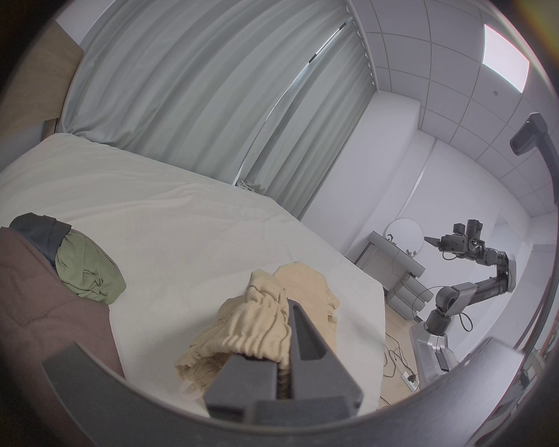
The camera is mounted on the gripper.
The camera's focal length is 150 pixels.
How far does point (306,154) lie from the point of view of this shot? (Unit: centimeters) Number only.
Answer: 173.3
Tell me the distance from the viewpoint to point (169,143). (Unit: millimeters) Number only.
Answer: 808
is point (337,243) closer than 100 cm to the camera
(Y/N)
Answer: N
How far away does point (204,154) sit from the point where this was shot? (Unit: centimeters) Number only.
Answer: 101.8
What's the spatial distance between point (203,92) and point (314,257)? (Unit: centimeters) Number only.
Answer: 124.8
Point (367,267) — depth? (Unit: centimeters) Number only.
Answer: 225.4
